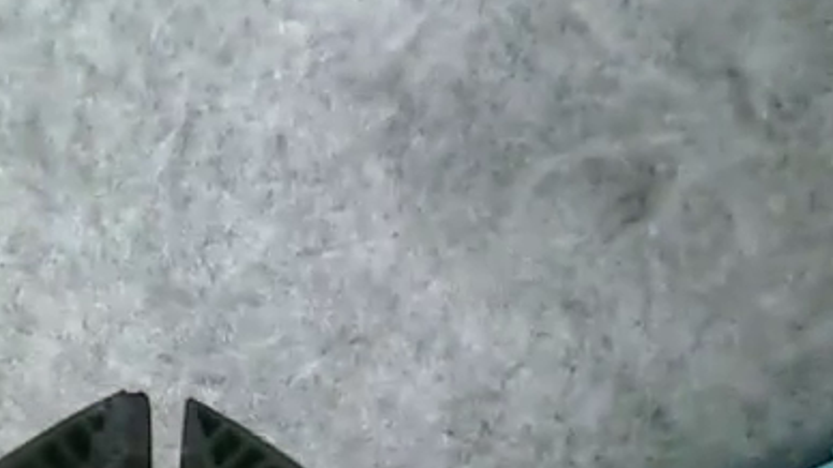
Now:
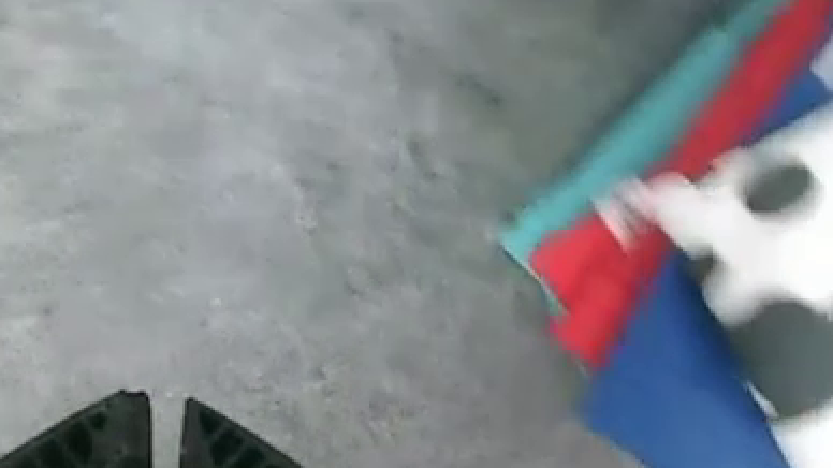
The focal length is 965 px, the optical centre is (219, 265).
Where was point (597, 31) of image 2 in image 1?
[774, 386]
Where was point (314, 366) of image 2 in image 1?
out of view
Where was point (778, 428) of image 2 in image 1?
out of view
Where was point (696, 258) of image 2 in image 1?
out of view
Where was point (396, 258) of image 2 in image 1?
out of view
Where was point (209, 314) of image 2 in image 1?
out of view
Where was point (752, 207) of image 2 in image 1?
out of view
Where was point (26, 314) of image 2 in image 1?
hidden
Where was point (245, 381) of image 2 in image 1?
out of view
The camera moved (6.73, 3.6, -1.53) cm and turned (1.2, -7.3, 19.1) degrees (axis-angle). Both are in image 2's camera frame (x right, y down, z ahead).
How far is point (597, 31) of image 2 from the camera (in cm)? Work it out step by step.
Same point in image 1: (774, 386)
Lens distortion: small
With the camera's turn undone = (774, 386) rotated by (-1.2, 7.3, -19.1) degrees = (964, 191)
Parallax in x = 964 - 597 = 367 px
Pixels from centre = 964 - 219 = 745 px
Depth = (focal length · move right - pixels from centre · move ahead) / parallax = (965 · 6.73 - 745 · (-1.53)) / 367 = (6494.45 - (-1139.85)) / 367 = 7634.3 / 367 = 20.8 cm
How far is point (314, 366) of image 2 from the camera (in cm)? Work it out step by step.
Same point in image 1: out of view, so can't triangulate
Depth by eye ≈ 23.7 cm
